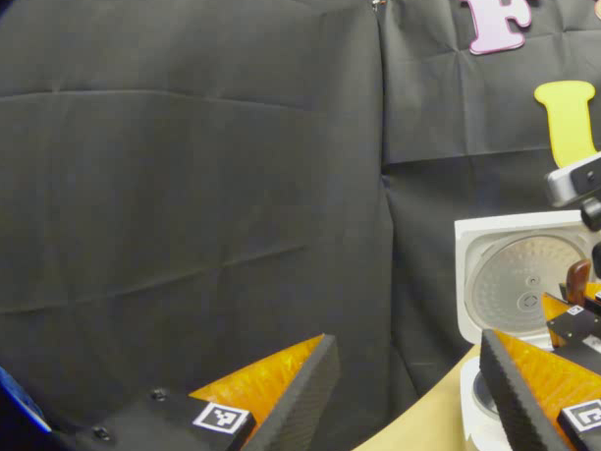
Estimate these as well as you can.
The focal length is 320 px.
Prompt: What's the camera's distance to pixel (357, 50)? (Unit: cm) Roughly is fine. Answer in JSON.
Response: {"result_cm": 96}

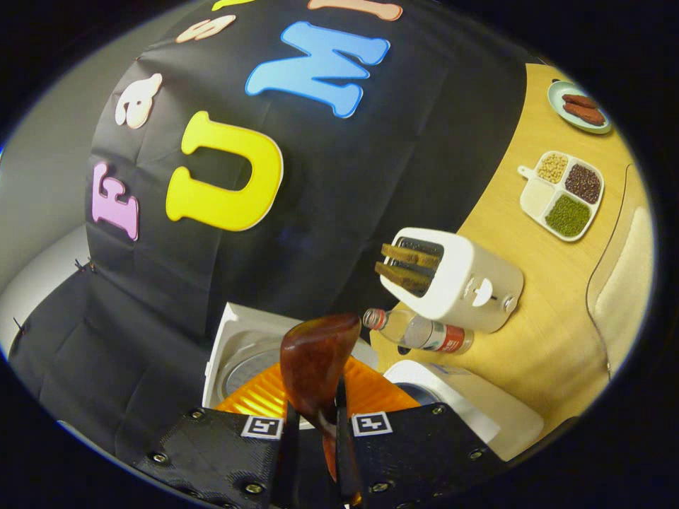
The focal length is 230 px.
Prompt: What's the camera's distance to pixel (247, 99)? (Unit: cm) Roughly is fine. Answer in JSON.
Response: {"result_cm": 38}

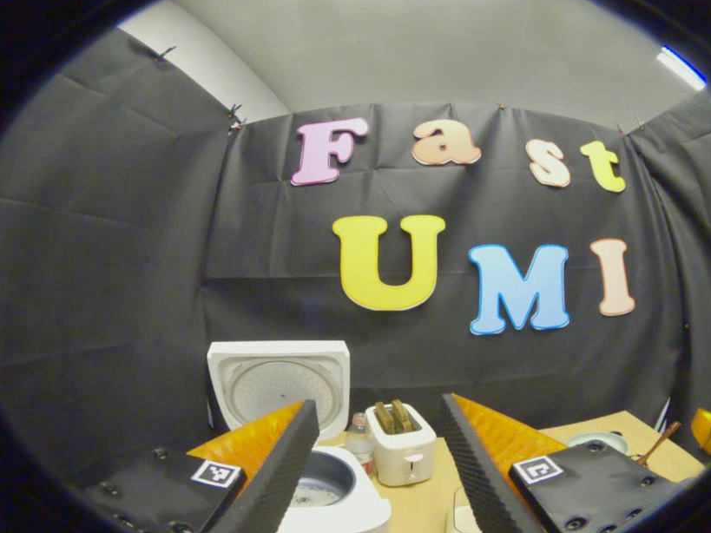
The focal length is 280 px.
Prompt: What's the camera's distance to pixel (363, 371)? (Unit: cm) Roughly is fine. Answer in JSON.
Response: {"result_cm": 84}

